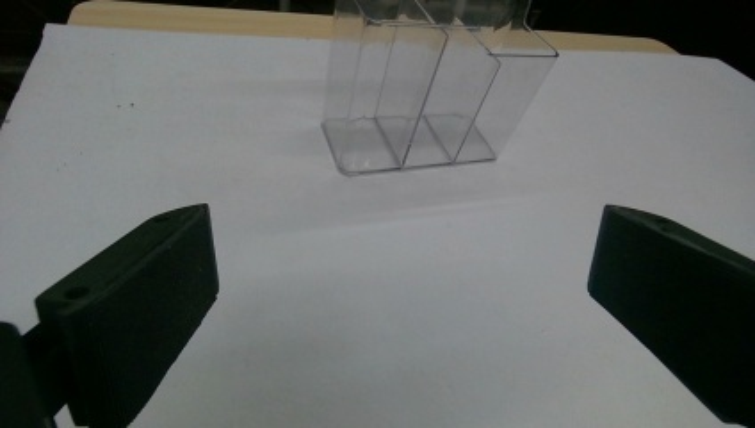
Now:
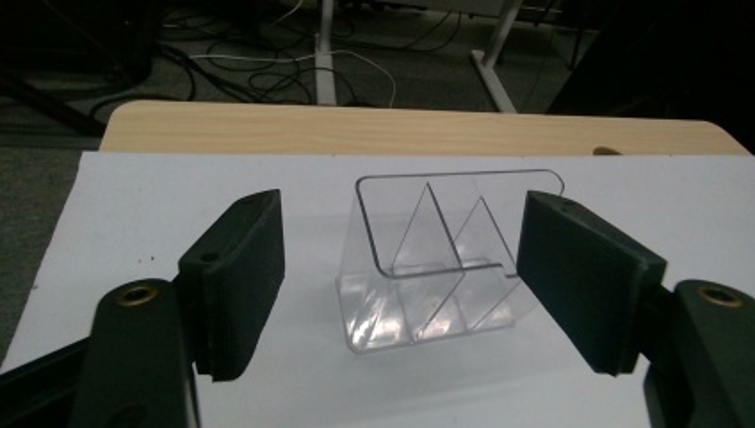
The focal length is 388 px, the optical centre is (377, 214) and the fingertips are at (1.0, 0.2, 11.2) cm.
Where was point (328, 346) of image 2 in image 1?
[318, 171]
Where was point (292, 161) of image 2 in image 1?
[268, 41]
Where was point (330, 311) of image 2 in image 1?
[318, 146]
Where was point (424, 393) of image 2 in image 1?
[416, 205]
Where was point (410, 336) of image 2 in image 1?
[397, 163]
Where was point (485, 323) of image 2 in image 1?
[468, 155]
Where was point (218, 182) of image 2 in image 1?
[194, 53]
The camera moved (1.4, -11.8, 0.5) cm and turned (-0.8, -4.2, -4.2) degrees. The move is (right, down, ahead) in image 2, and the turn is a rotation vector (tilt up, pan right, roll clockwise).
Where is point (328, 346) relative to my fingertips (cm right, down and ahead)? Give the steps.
Match in image 1: (318, 171)
Lens distortion: small
With the camera's turn undone = (318, 171) rotated by (0.8, 4.2, 4.2) degrees = (350, 163)
Disparity in y = 163 − 346 = -183 px
Pixels from centre = 163 − 214 = -51 px
Depth = (focal length × move down − pixels from centre × move ahead) ÷ disparity = (388 × (-11.8) − (-51) × 0.5) ÷ (-183) = (-4578.4 − (-25.5)) ÷ (-183) = -4552.9 ÷ (-183) = 24.9 cm
Right of the camera = (x − centre x) × depth ÷ focal length = (328 − 377) × 24.9 ÷ 388 = -3.1 cm
Down from the camera = (y − centre y) × depth ÷ focal length = (346 − 214) × 24.9 ÷ 388 = 8.5 cm
Offset = (right, down, depth) − fingertips = (-3.1, 8.5, 24.9) − (1.0, 0.2, 11.2) = (-4.1, 8.3, 13.7) cm
Between the fingers? no
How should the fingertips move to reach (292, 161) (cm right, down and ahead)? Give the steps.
Match in image 1: (268, 41)
Lens distortion: small
With the camera's turn undone = (268, 41) rotated by (0.8, 4.2, 4.2) degrees = (310, 31)
Disparity in y = 31 − 161 = -130 px
Pixels from centre = 31 − 214 = -183 px
Depth = (focal length × move down − pixels from centre × move ahead) ÷ disparity = (388 × (-11.8) − (-183) × 0.5) ÷ (-130) = (-4578.4 − (-91.5)) ÷ (-130) = -4486.9 ÷ (-130) = 34.5 cm
Right of the camera = (x − centre x) × depth ÷ focal length = (292 − 377) × 34.5 ÷ 388 = -7.6 cm
Down from the camera = (y − centre y) × depth ÷ focal length = (161 − 214) × 34.5 ÷ 388 = -4.7 cm
Offset = (right, down, depth) − fingertips = (-7.6, -4.7, 34.5) − (1.0, 0.2, 11.2) = (-8.6, -4.9, 23.3) cm
Between the fingers? no
